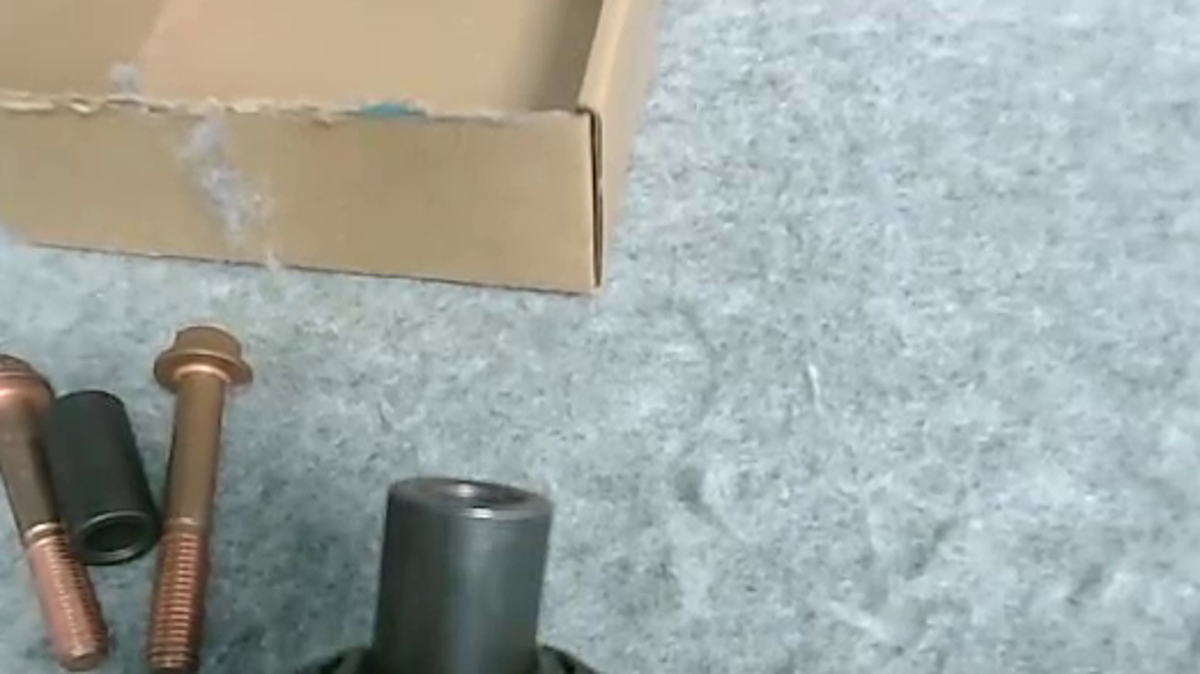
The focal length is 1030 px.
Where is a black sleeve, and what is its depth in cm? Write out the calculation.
Location: (456, 606)
Endpoints: (373, 641), (531, 659)
Size in pixels = sqrt((531 - 373)**2 + (659 - 641)**2) = 159 px
True size ~ 1.9 cm
Distance = focal length * true size / size in pixels = 1030 * 1.9 / 159 = 12.3 cm
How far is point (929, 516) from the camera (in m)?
0.201
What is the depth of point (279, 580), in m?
0.208
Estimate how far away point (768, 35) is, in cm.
27.8
